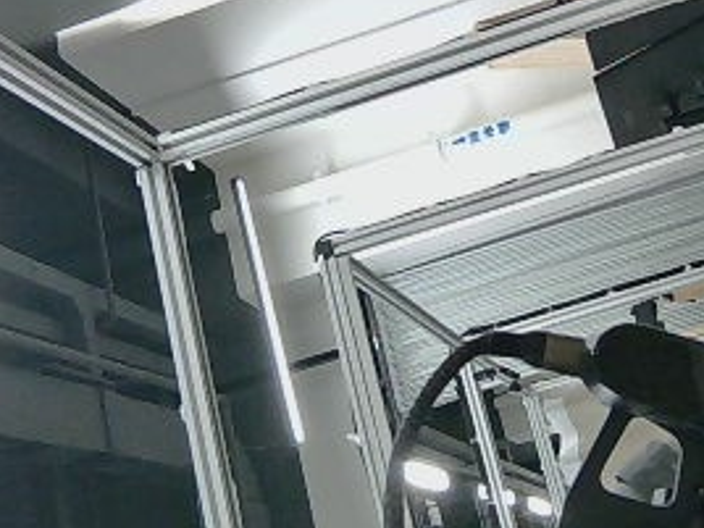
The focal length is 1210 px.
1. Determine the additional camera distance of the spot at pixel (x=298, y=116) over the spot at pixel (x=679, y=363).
The range offset of the spot at pixel (x=298, y=116) beyond the spot at pixel (x=679, y=363) is 112 cm.
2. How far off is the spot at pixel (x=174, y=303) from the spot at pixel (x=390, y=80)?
The segment joining the spot at pixel (x=390, y=80) and the spot at pixel (x=174, y=303) has a length of 37 cm.
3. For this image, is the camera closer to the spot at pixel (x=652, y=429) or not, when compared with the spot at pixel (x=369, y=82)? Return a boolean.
True
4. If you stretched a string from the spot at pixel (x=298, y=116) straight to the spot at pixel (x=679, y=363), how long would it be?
In the real scene, the spot at pixel (x=298, y=116) and the spot at pixel (x=679, y=363) are separated by 115 cm, point to point.
